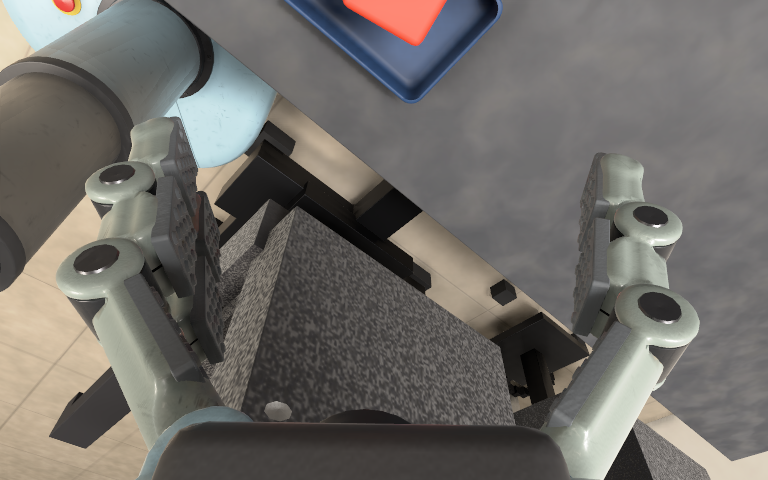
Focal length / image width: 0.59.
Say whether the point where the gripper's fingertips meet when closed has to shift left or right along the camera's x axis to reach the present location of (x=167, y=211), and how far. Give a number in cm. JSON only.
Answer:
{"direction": "left", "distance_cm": 4.8}

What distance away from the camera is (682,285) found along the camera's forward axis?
1.608 ft

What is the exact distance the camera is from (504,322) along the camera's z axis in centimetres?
170.7

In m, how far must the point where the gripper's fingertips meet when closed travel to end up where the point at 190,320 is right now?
0.07

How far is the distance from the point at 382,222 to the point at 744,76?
92.8cm

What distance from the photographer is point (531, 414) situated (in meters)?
1.19

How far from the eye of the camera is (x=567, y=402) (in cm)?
7.8

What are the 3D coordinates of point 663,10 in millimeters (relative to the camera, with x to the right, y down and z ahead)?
(190, -156, 315)

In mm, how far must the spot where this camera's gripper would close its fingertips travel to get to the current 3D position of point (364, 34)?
220

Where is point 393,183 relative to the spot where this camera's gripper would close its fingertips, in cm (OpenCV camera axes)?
(0.6, -3.1, 26.9)

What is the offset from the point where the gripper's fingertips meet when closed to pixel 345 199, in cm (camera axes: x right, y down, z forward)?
(-10.8, -9.3, 113.2)

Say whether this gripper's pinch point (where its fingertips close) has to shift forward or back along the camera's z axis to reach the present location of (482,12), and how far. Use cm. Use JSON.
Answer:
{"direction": "forward", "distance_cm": 16.8}

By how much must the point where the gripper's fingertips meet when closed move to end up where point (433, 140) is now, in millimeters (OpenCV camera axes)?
(39, -64, 240)

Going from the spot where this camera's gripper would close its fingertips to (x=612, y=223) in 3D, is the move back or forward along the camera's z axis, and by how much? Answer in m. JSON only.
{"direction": "back", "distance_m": 0.028}

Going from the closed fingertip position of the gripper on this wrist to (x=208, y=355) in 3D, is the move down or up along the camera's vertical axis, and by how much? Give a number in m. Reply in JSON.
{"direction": "down", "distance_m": 0.048}

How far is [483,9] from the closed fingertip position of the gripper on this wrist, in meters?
0.23

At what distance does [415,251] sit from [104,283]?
1410 millimetres

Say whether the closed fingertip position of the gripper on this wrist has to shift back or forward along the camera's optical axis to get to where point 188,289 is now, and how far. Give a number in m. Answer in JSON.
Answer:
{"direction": "back", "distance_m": 0.042}

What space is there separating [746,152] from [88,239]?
1.66 m

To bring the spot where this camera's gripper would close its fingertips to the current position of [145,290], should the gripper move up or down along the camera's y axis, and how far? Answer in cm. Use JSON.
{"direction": "down", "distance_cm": 2.8}
